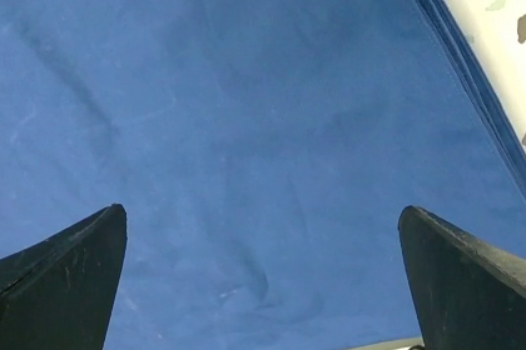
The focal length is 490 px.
Along the approach vector, what's the offset from the TCP to the cloth at x=170, y=73? Reply in plain English.
Answer: The remaining forward travel before the fingers are even with the cloth at x=170, y=73 is 4.4 inches.
